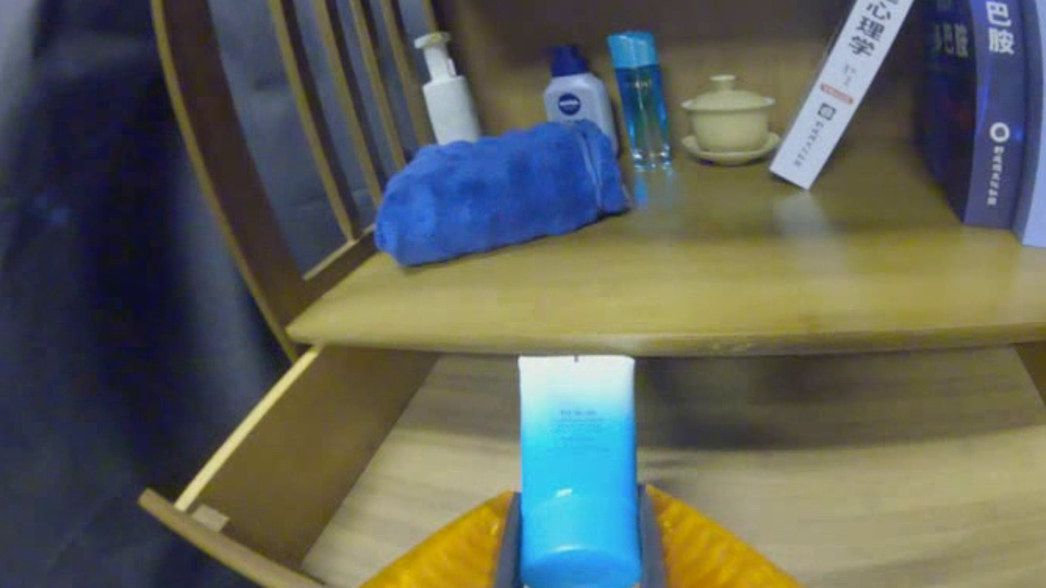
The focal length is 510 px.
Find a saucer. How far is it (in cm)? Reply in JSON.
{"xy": [732, 157], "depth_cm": 40.8}
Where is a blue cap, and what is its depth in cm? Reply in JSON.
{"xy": [569, 60], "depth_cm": 42.8}
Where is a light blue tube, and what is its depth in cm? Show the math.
Position in the image: (574, 471)
Edges: (521, 477), (635, 477)
Size in pixels = 635 − 521 = 114 px
Physical size ≈ 3.2 cm
Distance = focal length × physical size ÷ size in pixels = 510 × 3.2 ÷ 114 = 14.3 cm
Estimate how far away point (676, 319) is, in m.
0.237
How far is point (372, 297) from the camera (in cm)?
31.3
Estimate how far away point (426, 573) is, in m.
0.094
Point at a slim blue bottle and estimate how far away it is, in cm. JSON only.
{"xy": [638, 94], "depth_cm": 41.1}
